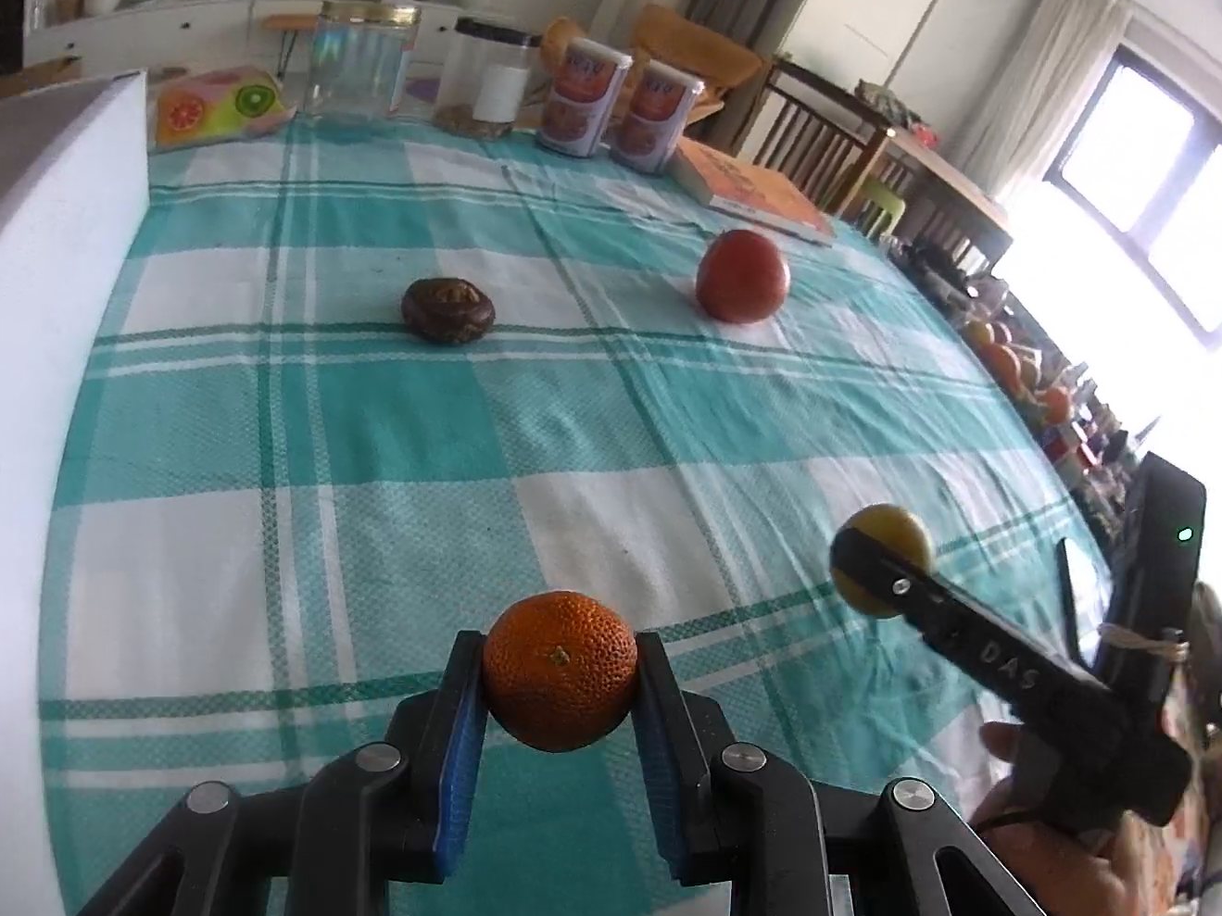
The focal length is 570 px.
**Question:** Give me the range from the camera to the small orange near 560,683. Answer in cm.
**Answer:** 9.9cm.

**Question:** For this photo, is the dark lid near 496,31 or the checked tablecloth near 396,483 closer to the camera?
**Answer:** The checked tablecloth.

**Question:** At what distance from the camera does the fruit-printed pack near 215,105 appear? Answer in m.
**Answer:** 0.317m.

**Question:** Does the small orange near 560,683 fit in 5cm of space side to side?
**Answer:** Yep.

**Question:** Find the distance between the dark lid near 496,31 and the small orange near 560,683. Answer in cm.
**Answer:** 53.4cm.

